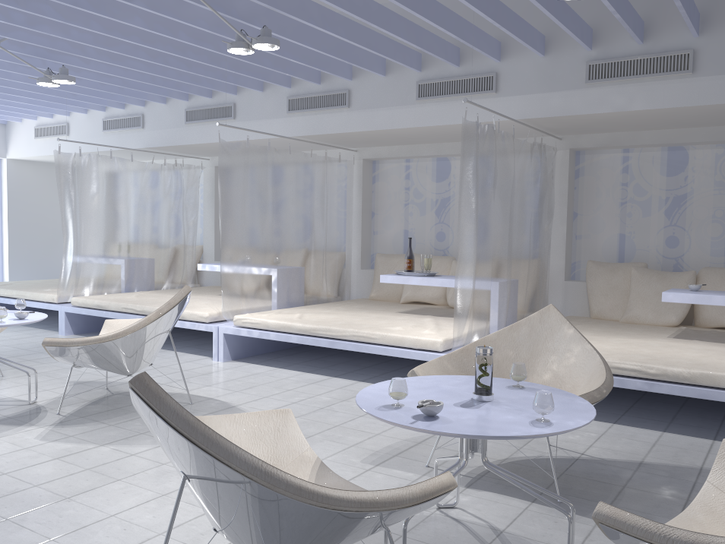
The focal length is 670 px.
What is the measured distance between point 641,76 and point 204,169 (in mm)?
5466

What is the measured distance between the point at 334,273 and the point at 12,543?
4818mm

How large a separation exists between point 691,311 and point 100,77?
18.4ft

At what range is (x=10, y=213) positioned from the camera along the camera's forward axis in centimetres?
922

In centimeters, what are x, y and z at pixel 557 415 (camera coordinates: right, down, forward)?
(63, 47, 218)

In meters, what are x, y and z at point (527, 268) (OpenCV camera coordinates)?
(1.32, -0.03, 5.38)

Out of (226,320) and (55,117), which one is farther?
(55,117)

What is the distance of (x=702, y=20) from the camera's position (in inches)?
176

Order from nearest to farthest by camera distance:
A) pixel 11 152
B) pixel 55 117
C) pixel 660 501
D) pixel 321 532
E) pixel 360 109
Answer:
pixel 321 532, pixel 660 501, pixel 360 109, pixel 55 117, pixel 11 152

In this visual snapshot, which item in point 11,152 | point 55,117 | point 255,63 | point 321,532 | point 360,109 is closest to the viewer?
point 321,532

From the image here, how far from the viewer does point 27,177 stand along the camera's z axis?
940 centimetres

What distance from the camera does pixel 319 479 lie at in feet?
7.25

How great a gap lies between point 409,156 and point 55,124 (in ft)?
15.3

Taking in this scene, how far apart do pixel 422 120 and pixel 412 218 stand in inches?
63.7

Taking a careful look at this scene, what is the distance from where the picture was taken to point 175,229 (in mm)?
8011

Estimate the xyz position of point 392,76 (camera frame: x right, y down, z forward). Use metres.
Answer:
(0.26, -1.68, 5.80)

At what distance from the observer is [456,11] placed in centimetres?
545

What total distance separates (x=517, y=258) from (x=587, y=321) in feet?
2.94

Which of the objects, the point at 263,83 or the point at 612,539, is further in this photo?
the point at 263,83

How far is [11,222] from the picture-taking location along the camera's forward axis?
924 cm

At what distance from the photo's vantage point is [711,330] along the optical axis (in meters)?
5.17

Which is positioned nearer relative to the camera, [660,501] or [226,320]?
[660,501]

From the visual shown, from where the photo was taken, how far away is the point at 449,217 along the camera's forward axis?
22.6 ft
